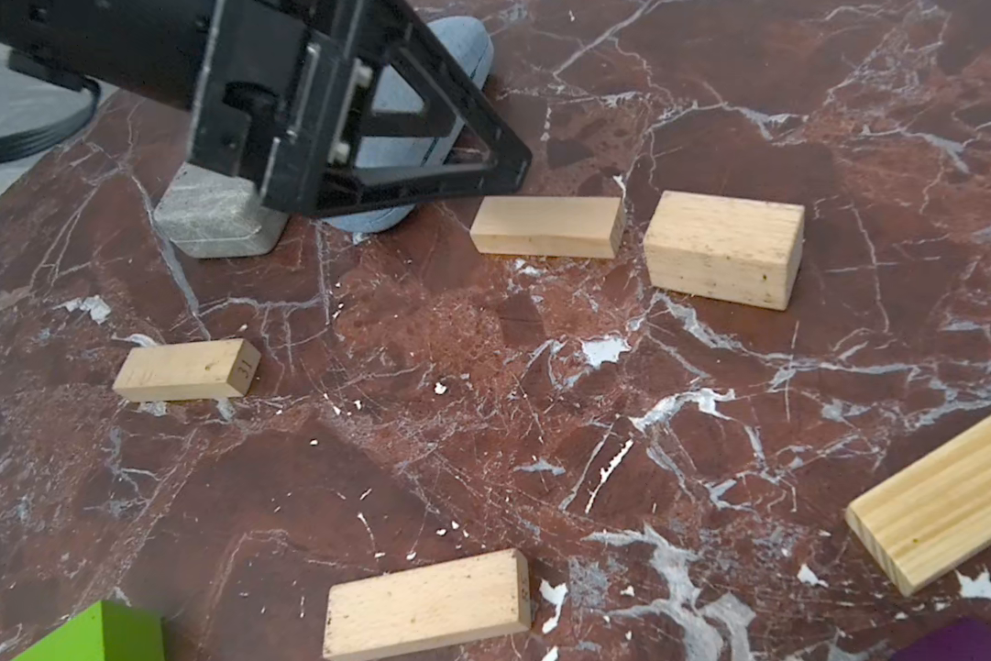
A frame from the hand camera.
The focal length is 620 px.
Input: Can you measure the long tan block at [959, 499] to the pale tan wood block at [721, 247] in m? Use a full sentence.
Output: The distance separating the long tan block at [959, 499] and the pale tan wood block at [721, 247] is roughly 0.119 m.
Input: Compute the depth of the long tan block at [959, 499] in camera coordinates. I need it in m. Use a full sentence.
Output: From the lens, the long tan block at [959, 499] is about 0.195 m away.
Input: Give the true size of the pale tan wood block at [721, 247] along its longest axis. I need it in m. Use a full sentence.
Output: At its longest, the pale tan wood block at [721, 247] measures roughly 0.063 m.
